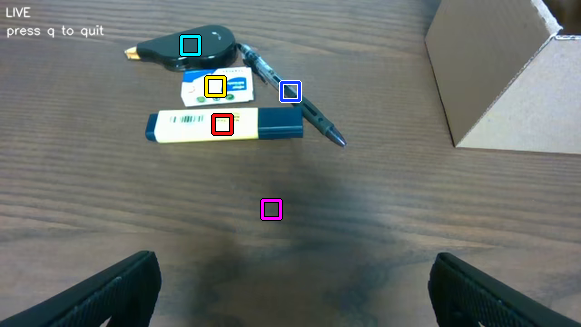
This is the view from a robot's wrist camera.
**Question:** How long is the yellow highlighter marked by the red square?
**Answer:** 0.115 metres

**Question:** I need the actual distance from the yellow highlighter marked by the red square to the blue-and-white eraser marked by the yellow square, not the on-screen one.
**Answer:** 0.038 metres

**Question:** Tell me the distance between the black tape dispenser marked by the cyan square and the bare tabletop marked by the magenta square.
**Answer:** 0.163 metres

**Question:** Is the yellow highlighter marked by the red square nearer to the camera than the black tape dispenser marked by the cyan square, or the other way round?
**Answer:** the yellow highlighter

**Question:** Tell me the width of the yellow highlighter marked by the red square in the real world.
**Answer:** 0.025 metres

